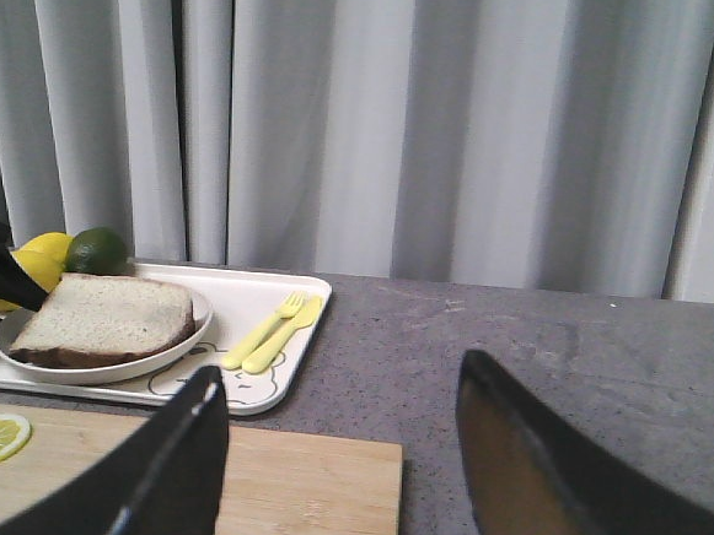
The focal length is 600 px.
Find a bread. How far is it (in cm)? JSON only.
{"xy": [95, 322], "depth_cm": 55.3}
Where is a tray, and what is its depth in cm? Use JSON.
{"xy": [242, 297], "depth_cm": 70.4}
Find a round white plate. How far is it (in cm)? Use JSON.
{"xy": [10, 328], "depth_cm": 57.3}
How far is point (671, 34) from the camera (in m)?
0.648
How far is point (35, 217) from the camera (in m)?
0.875
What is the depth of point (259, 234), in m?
0.807
